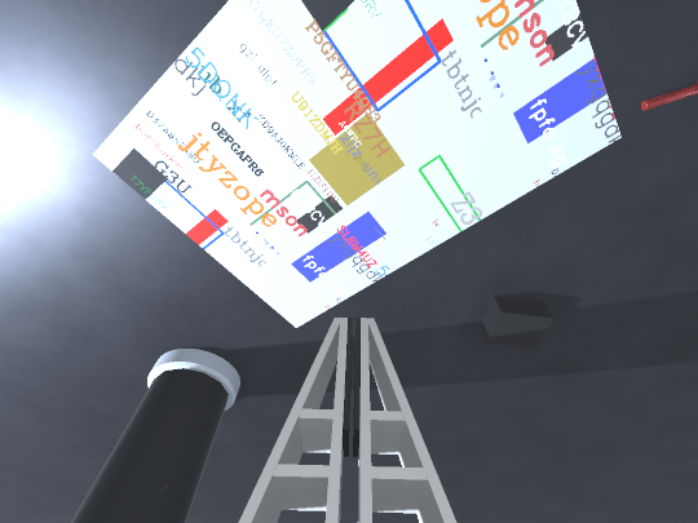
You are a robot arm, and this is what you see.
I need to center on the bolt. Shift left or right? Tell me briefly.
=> Right, judging by the image.
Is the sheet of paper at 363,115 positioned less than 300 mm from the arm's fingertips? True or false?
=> true
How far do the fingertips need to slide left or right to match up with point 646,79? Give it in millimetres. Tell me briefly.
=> 177 mm to the right to line up with point 646,79.
